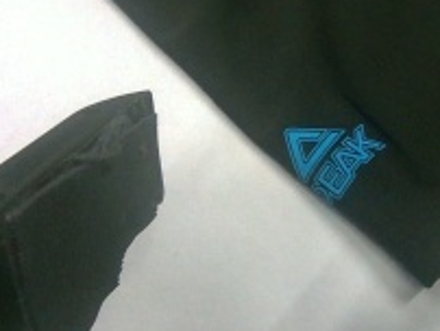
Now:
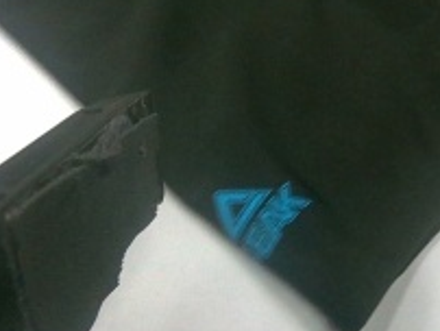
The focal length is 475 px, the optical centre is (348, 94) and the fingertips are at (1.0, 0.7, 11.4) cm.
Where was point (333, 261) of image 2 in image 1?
[408, 208]
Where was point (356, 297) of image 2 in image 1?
[432, 246]
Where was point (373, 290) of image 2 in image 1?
out of view
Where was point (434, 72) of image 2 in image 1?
out of view
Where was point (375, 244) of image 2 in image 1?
out of view
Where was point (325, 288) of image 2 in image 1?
[400, 236]
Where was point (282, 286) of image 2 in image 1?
[353, 230]
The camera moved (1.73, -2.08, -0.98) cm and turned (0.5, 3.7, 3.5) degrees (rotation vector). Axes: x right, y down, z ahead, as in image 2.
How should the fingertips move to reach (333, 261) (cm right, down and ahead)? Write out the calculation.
Same point in image 1: (408, 208)
Lens distortion: small
Corrected for the turn = (408, 208) rotated by (-0.5, -3.7, -3.5) degrees = (384, 209)
Parallax in y = 209 - 261 = -52 px
Pixels from centre = 209 - 94 = 115 px
Depth = (focal length * move down - pixels from centre * move ahead) / parallax = (475 * (-2.08) - 115 * (-0.98)) / (-52) = (-988 - (-112.7)) / (-52) = -875.3 / (-52) = 16.8 cm
Right of the camera = (x - centre x) * depth / focal length = (333 - 348) * 16.8 / 475 = -0.5 cm
Down from the camera = (y - centre y) * depth / focal length = (261 - 94) * 16.8 / 475 = 5.9 cm
From the fingertips = (right, down, depth) - fingertips = (-0.5, 5.9, 16.8) - (1.0, 0.7, 11.4) = (-1.5, 5.2, 5.4) cm
If I closed now, would that point be between the fingertips? no
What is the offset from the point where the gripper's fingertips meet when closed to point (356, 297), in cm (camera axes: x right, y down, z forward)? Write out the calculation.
Same point in image 1: (432, 246)
Lens distortion: small
Corrected for the turn = (432, 246) rotated by (-0.5, -3.7, -3.5) degrees = (410, 245)
Parallax in x = 410 - 356 = 54 px
Pixels from centre = 410 - 348 = 62 px
Depth = (focal length * move right - pixels from centre * move ahead) / parallax = (475 * 1.73 - 62 * (-0.98)) / 54 = (821.75 - (-60.76)) / 54 = 882.51 / 54 = 16.3 cm
Right of the camera = (x - centre x) * depth / focal length = (356 - 348) * 16.3 / 475 = 0.3 cm
Down from the camera = (y - centre y) * depth / focal length = (297 - 94) * 16.3 / 475 = 7.0 cm
From the fingertips = (right, down, depth) - fingertips = (0.3, 7.0, 16.3) - (1.0, 0.7, 11.4) = (-0.7, 6.3, 4.9) cm
If I closed now, would that point be between the fingertips? no
